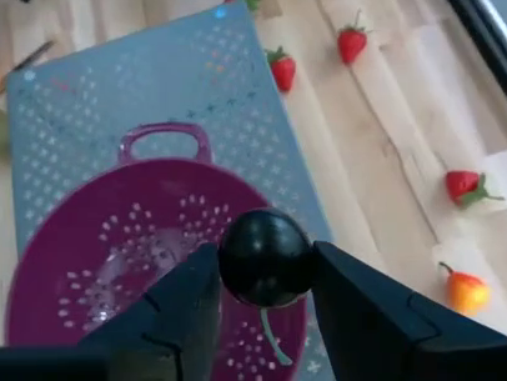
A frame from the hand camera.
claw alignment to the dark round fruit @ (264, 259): Left: 4 mm, up: 7 mm
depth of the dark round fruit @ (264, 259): 99 mm
